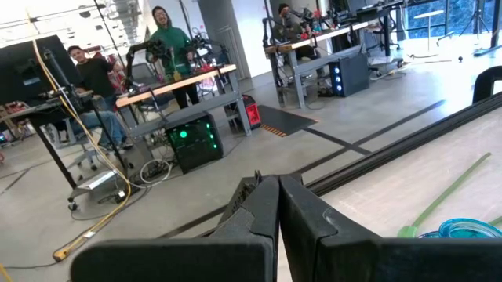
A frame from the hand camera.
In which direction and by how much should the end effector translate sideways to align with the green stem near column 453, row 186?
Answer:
It's 26.6 centimeters to the right.
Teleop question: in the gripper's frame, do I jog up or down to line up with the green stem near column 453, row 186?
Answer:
Shift down.
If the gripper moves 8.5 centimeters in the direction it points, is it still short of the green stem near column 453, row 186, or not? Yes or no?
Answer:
yes
